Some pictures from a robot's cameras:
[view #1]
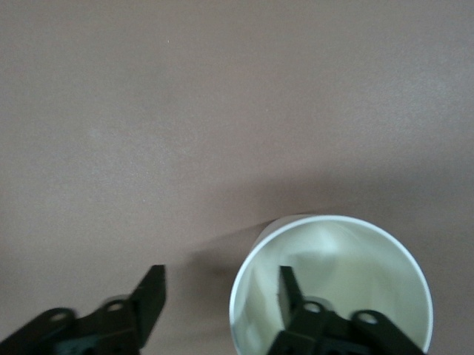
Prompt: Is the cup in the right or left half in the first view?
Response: Right.

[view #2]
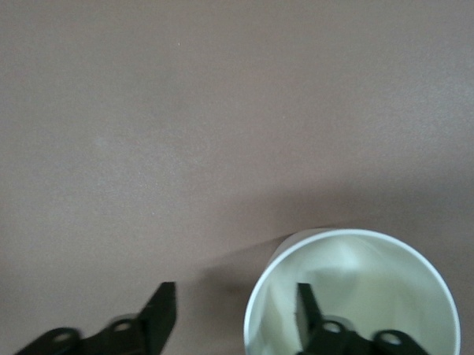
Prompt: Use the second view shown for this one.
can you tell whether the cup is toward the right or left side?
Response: Right.

